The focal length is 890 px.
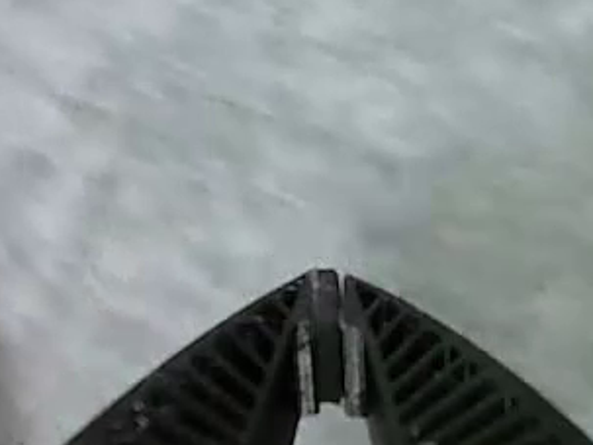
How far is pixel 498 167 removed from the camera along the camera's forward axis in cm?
15.3

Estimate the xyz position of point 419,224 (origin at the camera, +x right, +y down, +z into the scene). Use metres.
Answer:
(0.021, 0.000, 0.154)

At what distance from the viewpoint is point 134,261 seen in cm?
15.4

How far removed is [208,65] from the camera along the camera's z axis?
5.86 inches

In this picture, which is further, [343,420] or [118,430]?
[343,420]

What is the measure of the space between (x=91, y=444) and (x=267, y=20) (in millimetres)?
78

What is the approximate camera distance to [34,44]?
0.148 m

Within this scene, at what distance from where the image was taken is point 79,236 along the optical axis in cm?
15.3

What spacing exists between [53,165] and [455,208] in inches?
2.68

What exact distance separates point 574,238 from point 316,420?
0.182 feet

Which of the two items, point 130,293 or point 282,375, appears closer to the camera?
point 282,375

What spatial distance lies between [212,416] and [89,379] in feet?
0.206

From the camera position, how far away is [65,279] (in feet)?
0.505

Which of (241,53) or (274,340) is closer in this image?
(274,340)

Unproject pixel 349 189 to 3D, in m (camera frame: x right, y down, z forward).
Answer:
(0.009, -0.006, 0.153)

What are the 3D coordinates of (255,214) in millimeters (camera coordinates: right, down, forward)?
(-7, -1, 153)

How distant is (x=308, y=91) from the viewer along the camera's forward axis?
0.150 meters

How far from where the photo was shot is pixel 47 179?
15.1cm

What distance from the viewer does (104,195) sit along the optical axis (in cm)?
15.2

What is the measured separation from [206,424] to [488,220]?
0.073m

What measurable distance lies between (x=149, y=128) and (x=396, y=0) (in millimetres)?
47
